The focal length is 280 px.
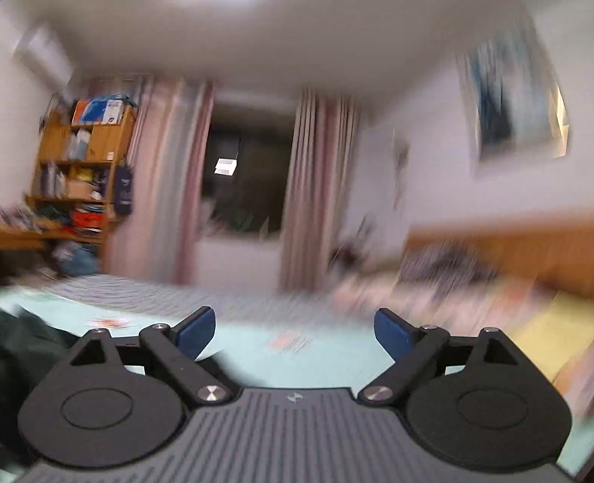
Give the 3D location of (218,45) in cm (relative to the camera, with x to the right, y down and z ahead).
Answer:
(-71.8, -180.6, 206.9)

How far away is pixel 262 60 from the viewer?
7.617ft

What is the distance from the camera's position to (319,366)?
2.155 ft

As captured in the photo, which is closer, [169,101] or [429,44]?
[429,44]

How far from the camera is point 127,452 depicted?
1.27 inches

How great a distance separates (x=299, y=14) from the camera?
5.507ft

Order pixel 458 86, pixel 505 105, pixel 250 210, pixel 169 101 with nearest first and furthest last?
pixel 505 105 → pixel 458 86 → pixel 169 101 → pixel 250 210

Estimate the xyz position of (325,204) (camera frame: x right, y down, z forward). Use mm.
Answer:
(283, -371, 2804)

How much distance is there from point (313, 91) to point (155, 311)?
109.49 inches

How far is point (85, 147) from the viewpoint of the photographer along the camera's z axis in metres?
1.945

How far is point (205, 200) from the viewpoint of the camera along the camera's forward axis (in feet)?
9.354

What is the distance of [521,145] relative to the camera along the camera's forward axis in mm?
1190

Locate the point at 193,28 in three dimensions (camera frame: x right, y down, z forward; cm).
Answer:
(-88.4, -183.6, 180.6)

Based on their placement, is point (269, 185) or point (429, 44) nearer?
point (429, 44)

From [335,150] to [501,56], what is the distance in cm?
192.4

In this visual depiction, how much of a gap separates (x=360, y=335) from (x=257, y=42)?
2.441m

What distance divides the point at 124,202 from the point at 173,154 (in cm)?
66.0

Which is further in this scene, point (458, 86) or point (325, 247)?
point (325, 247)

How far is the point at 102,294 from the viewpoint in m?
0.993

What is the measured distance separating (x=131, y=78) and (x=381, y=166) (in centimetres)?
289.9

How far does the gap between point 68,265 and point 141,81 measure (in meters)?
2.026

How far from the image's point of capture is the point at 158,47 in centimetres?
199.8

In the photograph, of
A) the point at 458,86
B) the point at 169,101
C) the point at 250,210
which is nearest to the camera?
the point at 458,86
